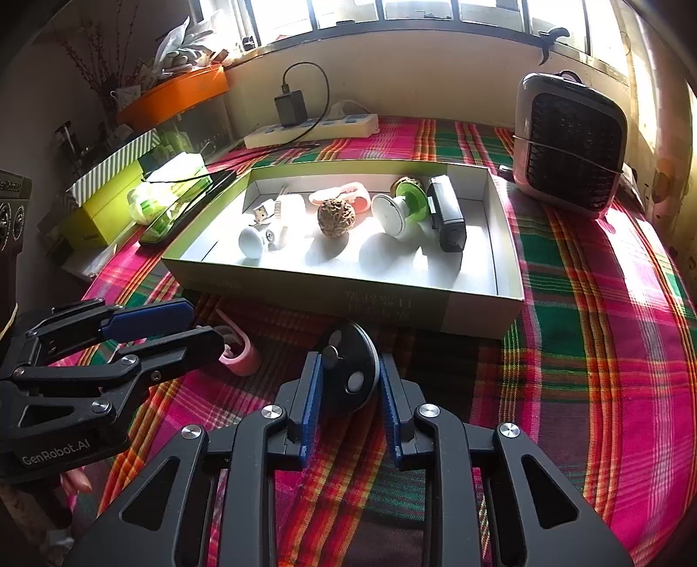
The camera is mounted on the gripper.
Q: please estimate depth for the point at (362, 320)
Tell me briefly.
A: Its depth is about 151 millimeters.
Q: Of the point at (400, 119) and the point at (288, 386), which has the smaller depth? Tell me briefly.
A: The point at (288, 386) is nearer.
Q: quick check: the point at (333, 212) or the point at (331, 485) closer to cam? Tell me briefly.
A: The nearer one is the point at (331, 485).
Q: i need the depth for the point at (133, 194)
Tell me briefly.
A: I'd say 287 millimeters.
